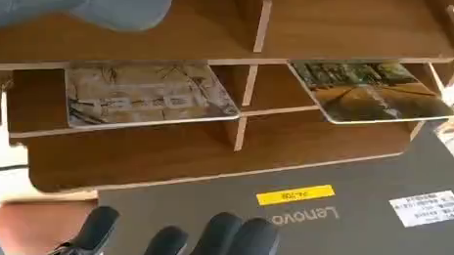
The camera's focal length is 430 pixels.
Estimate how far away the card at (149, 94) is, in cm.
14.7
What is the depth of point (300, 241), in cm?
36.7
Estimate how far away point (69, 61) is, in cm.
15.0
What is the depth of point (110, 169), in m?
0.194
